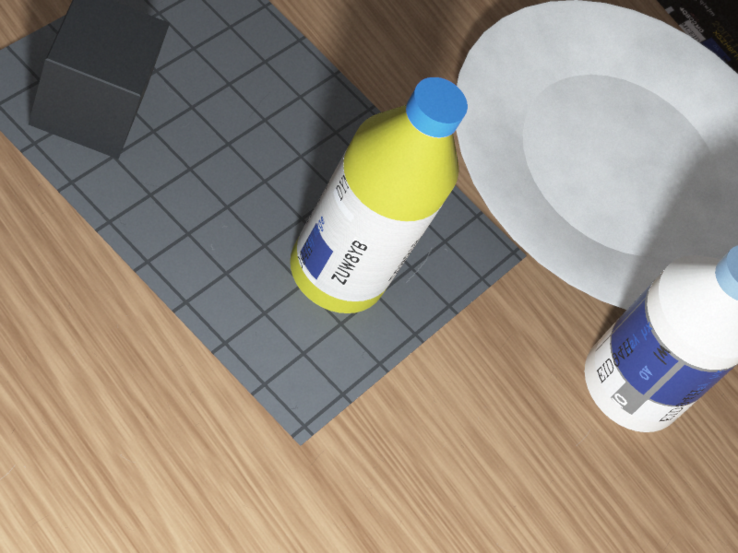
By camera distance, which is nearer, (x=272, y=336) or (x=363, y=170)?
(x=363, y=170)

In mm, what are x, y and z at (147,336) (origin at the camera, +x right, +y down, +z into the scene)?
(-127, 35, 926)

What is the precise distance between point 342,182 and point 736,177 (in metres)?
0.36

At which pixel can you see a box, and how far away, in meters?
(98, 74), 0.925 meters

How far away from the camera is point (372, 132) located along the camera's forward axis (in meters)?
0.88

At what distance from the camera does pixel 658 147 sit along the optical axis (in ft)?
3.71

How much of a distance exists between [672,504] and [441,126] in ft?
0.98

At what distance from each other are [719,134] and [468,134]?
0.20 meters

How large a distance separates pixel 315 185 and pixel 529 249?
142mm

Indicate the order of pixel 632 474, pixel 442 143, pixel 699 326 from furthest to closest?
pixel 632 474 > pixel 699 326 > pixel 442 143

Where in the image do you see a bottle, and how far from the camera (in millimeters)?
(380, 199), 879 millimeters

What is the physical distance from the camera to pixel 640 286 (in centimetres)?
104.7

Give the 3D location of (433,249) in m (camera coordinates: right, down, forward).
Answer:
(0.041, -0.017, 1.024)

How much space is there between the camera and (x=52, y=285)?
0.92 m

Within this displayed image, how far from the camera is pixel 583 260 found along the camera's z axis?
1.04 meters

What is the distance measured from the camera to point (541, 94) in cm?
111.8

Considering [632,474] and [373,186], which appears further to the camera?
[632,474]

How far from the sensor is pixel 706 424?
102.6 centimetres

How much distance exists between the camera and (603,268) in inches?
41.21
